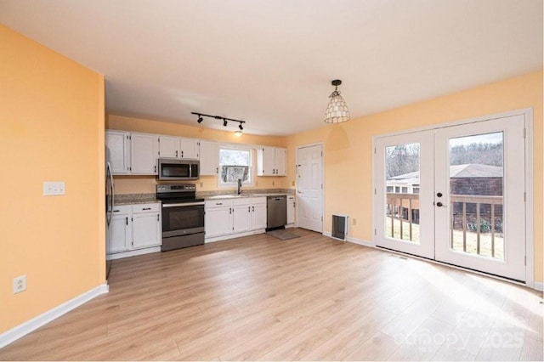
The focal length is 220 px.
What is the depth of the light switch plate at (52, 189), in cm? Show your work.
Endpoints: (42, 188), (65, 188)
Actual size ≈ 21.8 cm
Size in pixels = 65 − 42 = 23 px
Depth = focal length × actual size ÷ size in pixels = 220 × 21.8 ÷ 23 = 208.5 cm
